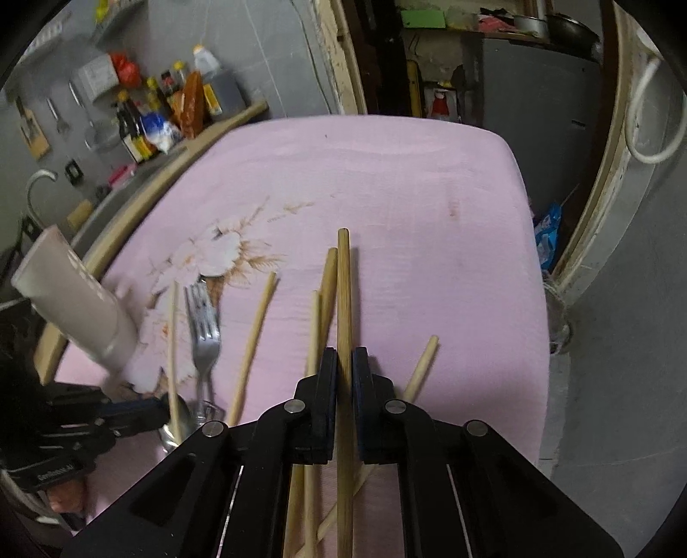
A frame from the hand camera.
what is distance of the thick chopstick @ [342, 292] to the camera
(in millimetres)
About 149 mm.
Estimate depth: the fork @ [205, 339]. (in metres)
Roughly 0.170 m from the viewpoint.
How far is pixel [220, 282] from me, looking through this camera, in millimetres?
I'd say 198 mm.
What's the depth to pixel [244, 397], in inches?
About 5.5 in.
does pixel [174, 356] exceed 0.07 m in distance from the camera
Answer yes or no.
yes
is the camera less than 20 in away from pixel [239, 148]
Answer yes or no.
yes
